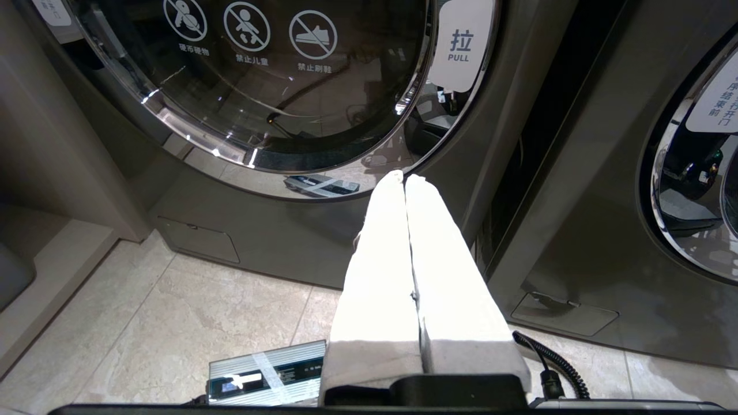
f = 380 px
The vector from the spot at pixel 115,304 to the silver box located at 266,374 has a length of 392 mm.
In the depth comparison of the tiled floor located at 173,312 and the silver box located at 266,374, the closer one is the silver box.
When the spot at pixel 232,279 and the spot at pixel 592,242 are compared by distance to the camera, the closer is the spot at pixel 592,242.
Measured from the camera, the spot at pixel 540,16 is 356 mm away.
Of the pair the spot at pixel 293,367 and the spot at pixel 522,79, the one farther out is the spot at pixel 293,367.
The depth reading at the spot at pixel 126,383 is 688 mm.
